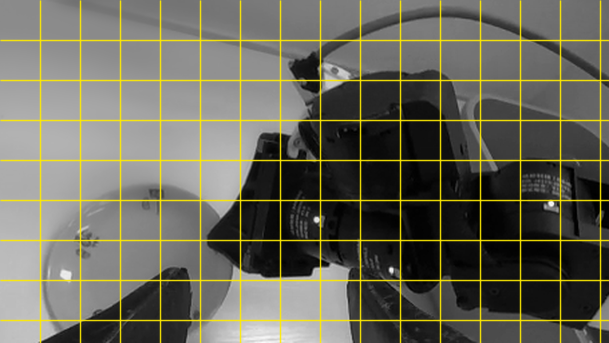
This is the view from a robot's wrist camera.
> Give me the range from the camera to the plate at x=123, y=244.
44.5 centimeters
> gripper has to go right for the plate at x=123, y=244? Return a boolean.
false
